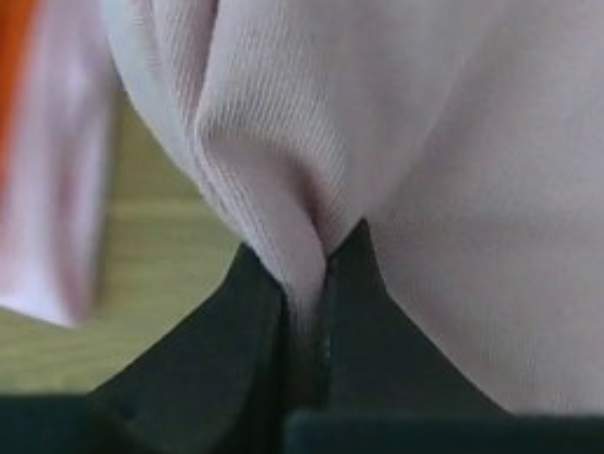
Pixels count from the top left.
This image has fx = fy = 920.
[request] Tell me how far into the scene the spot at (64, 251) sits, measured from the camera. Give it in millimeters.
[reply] 254 mm, roughly.
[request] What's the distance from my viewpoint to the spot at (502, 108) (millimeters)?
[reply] Its depth is about 144 mm.
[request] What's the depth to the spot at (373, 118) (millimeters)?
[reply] Approximately 114 mm.
